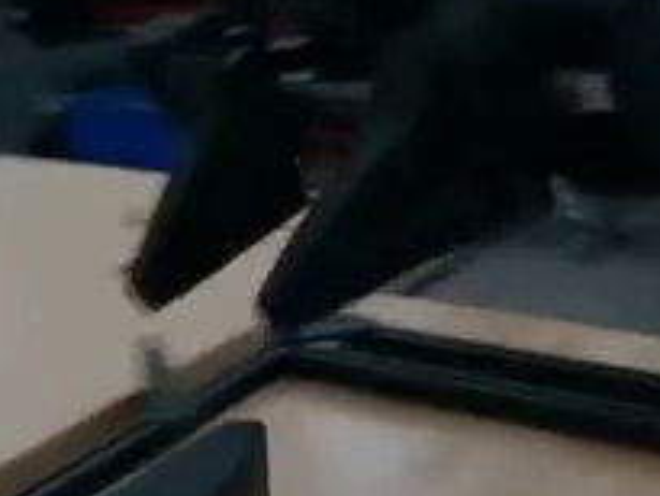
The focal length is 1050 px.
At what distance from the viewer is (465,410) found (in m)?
0.674

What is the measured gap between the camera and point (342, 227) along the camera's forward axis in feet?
0.854

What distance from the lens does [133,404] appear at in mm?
718

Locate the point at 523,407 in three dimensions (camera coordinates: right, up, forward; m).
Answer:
(0.123, -0.102, 0.653)

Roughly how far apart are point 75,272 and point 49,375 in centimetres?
24.1

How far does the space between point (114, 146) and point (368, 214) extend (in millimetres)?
3215

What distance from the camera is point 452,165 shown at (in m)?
0.270

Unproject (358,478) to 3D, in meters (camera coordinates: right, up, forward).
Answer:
(0.018, -0.133, 0.599)

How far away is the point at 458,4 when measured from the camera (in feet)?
0.914

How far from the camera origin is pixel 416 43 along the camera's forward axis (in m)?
0.287

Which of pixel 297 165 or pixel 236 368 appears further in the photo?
pixel 236 368

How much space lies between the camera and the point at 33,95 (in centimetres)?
381.8

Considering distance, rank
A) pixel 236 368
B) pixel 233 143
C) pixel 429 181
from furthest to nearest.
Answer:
pixel 236 368
pixel 233 143
pixel 429 181

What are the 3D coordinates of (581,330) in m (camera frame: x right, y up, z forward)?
(0.196, -0.064, 0.798)

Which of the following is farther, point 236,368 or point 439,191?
point 236,368

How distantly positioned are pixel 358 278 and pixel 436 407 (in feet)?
1.440

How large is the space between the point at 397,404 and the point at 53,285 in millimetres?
398

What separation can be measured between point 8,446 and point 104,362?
5.15 inches

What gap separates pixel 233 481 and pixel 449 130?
0.191 meters

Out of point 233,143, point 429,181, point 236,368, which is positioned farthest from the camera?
point 236,368

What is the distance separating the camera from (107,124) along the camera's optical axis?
338.8 cm

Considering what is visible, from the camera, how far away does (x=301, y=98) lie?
0.325 metres
